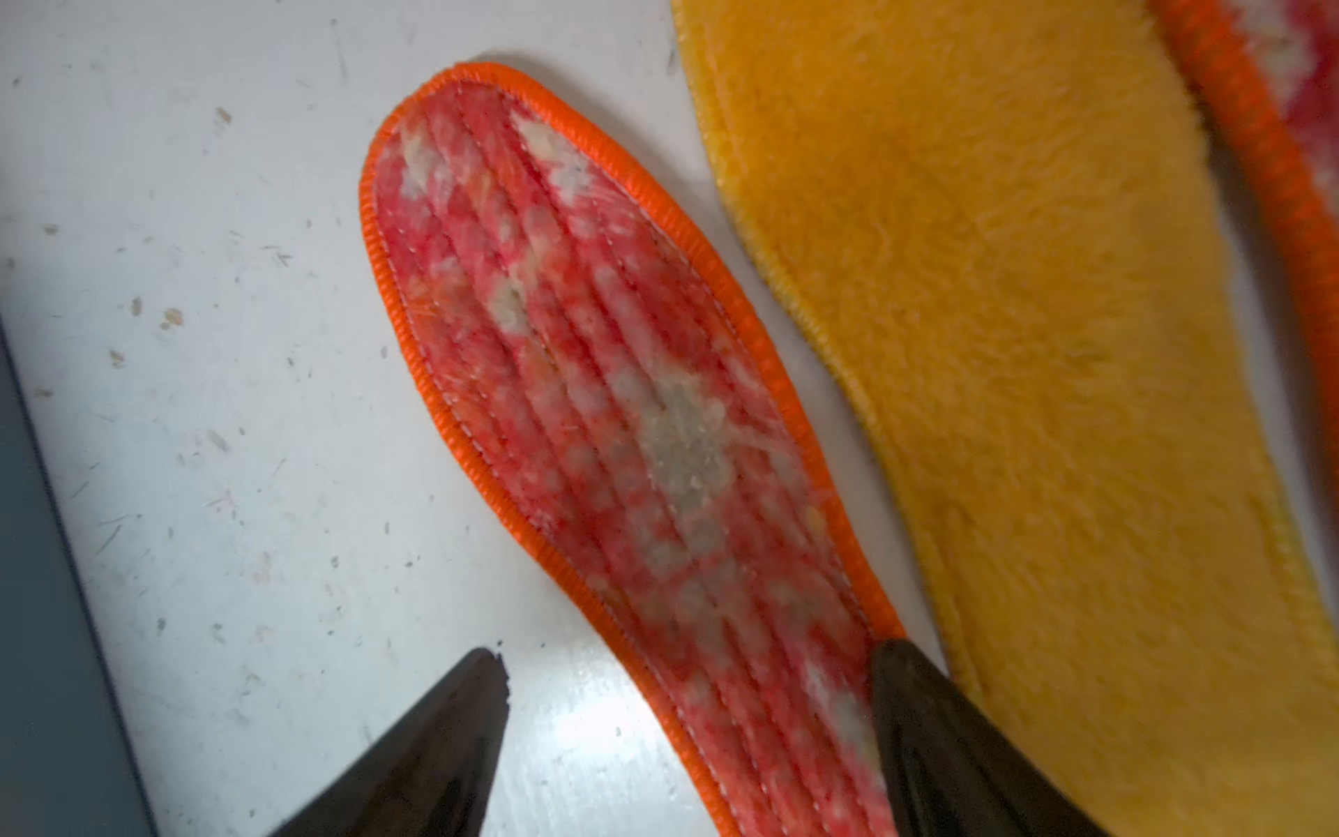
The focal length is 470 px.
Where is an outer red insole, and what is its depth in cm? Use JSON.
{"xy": [616, 434], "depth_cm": 10.0}
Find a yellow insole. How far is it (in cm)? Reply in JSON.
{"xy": [1015, 361], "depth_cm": 8.5}
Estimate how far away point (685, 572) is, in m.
0.100
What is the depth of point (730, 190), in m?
0.095
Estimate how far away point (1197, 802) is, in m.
0.084
